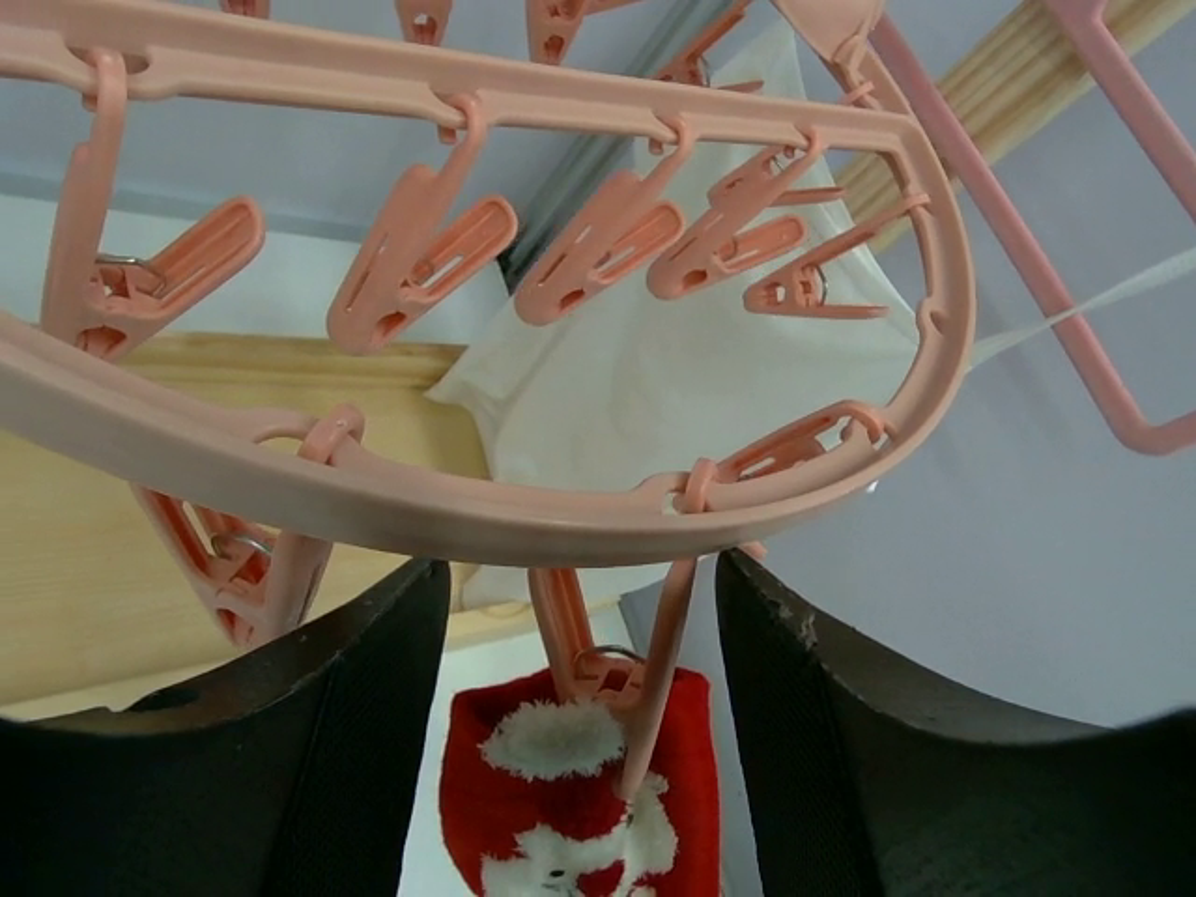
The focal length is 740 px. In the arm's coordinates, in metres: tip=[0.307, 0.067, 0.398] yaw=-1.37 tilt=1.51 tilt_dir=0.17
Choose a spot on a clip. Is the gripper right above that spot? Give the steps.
Clip: pixel (626, 683)
Where the gripper would land: (579, 554)
Error right in the picture ≈ 0.013 m
Error up in the picture ≈ -0.023 m
Picture right, in the arm's axes = (cos(yaw), sin(yaw)) = (cos(-1.37), sin(-1.37)) = (0.199, -0.980)
Picture up, in the arm's axes = (-sin(yaw), cos(yaw)) = (0.980, 0.199)
Move = error right × picture right + error up × picture up = 0.013 × (0.199, -0.980) + (-0.023) × (0.980, 0.199) = (-0.020, -0.017) m
New position = tip + move = (0.307, 0.067) + (-0.020, -0.017) = (0.287, 0.050) m
Distance to move = √((-0.020)² + (-0.017)²) = 0.026 m
Lined up (within 0.02 m)? 0.026 ≥ 0.02, so no
